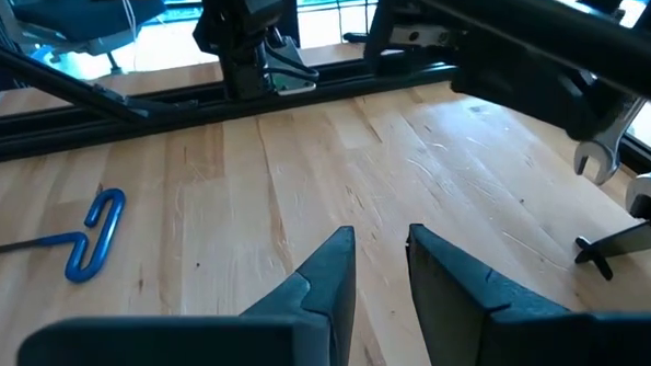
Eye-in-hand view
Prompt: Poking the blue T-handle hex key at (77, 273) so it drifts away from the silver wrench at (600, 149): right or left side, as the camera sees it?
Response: right

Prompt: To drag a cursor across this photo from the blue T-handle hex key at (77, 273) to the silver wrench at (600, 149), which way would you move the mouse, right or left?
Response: right

